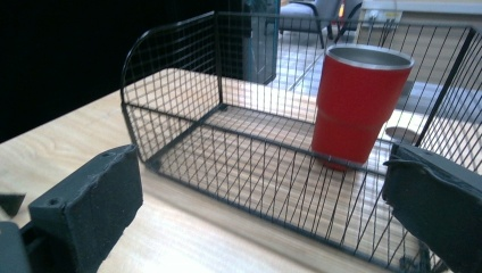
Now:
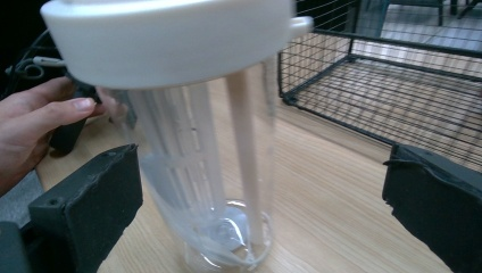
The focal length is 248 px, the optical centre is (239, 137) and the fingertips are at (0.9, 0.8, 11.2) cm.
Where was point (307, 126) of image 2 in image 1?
[166, 196]
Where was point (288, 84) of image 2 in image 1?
[154, 143]
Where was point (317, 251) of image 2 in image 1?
out of view
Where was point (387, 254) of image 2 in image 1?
out of view
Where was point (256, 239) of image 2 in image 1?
out of view
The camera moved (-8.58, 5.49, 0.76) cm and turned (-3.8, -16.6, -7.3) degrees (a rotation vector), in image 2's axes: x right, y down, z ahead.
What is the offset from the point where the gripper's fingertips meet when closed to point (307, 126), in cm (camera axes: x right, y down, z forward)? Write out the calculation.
Same point in image 1: (166, 196)
Lens distortion: small
Without the rotation = (166, 196) rotated by (3.8, 16.6, 7.3) degrees = (235, 172)
Parallax in x = 235 - 307 = -72 px
Pixels from centre = 235 - 239 = -4 px
Depth = (focal length × move right - pixels from centre × move ahead) / parallax = (248 × (-8.58) - (-4) × 0.76) / (-72) = (-2127.84 - (-3.04)) / (-72) = -2124.8 / (-72) = 29.5 cm
Right of the camera = (x - centre x) × depth / focal length = (307 - 239) × 29.5 / 248 = 8.1 cm
Down from the camera = (y - centre y) × depth / focal length = (126 - 137) × 29.5 / 248 = -1.3 cm
From the fingertips = (right, down, depth) - fingertips = (8.1, -1.3, 29.5) - (0.9, 0.8, 11.2) = (7.2, -2.1, 18.3) cm
Between the fingers? no
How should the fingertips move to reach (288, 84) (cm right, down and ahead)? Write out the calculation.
Same point in image 1: (154, 143)
Lens distortion: small
Without the rotation = (154, 143) rotated by (3.8, 16.6, 7.3) degrees = (230, 121)
Parallax in x = 230 - 288 = -58 px
Pixels from centre = 230 - 239 = -9 px
Depth = (focal length × move right - pixels from centre × move ahead) / parallax = (248 × (-8.58) - (-9) × 0.76) / (-58) = (-2127.84 - (-6.84)) / (-58) = -2121 / (-58) = 36.6 cm
Right of the camera = (x - centre x) × depth / focal length = (288 - 239) × 36.6 / 248 = 7.2 cm
Down from the camera = (y - centre y) × depth / focal length = (84 - 137) × 36.6 / 248 = -7.8 cm
From the fingertips = (right, down, depth) - fingertips = (7.2, -7.8, 36.6) - (0.9, 0.8, 11.2) = (6.3, -8.6, 25.4) cm
Between the fingers? no
